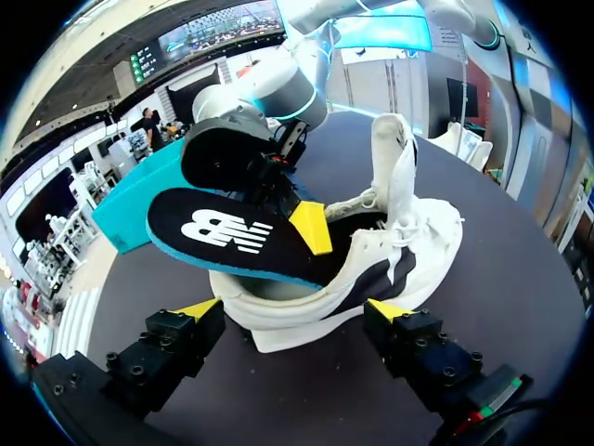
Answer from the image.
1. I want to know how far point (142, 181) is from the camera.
280 mm.
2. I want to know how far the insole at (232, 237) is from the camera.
109 mm.
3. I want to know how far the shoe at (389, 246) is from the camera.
132 mm.
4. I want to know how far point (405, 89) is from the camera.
2410 mm.
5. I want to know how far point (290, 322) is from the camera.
131 mm.
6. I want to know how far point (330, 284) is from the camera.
124 mm.
